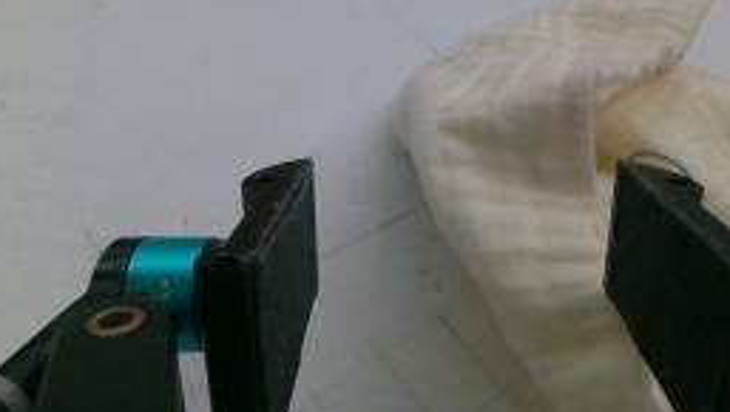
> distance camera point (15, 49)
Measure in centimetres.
20.9
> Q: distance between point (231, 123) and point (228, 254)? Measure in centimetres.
13.4
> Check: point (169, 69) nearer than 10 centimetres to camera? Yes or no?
no
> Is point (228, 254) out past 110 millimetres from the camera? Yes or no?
no
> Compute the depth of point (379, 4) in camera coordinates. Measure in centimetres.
26.6
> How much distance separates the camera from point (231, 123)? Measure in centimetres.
20.0
